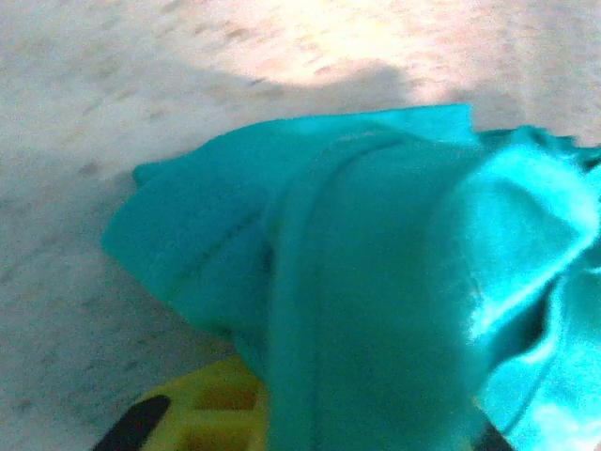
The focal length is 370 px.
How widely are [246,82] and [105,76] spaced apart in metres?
0.04

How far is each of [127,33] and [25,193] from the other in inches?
1.65

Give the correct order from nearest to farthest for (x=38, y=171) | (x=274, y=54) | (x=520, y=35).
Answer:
(x=38, y=171)
(x=274, y=54)
(x=520, y=35)

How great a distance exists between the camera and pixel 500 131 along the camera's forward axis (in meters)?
0.18

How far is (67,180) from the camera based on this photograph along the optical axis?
0.254 feet

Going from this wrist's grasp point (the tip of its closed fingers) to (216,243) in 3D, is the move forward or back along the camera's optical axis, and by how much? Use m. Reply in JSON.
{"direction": "back", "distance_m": 0.018}

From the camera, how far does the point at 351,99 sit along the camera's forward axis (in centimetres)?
12.5

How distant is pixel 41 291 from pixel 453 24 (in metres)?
0.18

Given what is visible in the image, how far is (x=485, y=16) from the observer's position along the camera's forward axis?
174 mm

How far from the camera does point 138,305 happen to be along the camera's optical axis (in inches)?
3.42

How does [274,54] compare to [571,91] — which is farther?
[571,91]

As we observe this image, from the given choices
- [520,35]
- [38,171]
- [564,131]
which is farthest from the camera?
[564,131]

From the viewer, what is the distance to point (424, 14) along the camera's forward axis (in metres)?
0.15

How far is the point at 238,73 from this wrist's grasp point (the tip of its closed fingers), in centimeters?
7.8

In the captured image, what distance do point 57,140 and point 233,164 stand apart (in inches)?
1.45

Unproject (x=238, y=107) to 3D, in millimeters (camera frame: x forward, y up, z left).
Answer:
(100, 32, 17)

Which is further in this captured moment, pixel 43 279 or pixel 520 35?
pixel 520 35

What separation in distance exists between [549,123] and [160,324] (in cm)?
24.8

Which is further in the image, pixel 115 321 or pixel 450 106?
pixel 450 106

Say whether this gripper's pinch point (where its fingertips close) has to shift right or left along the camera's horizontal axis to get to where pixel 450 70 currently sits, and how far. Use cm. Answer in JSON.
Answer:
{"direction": "right", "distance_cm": 6.4}

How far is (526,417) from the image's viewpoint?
10.8 cm

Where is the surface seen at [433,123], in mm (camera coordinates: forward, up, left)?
(110, 31, -40)

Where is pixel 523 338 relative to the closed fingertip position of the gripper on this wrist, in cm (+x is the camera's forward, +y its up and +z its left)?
(1.8, -0.1, -6.7)

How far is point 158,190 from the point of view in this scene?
79 mm

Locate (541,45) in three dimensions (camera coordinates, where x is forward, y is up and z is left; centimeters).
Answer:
(21.2, 10.5, -14.1)

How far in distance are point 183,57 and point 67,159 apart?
37 mm

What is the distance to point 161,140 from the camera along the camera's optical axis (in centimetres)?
8.9
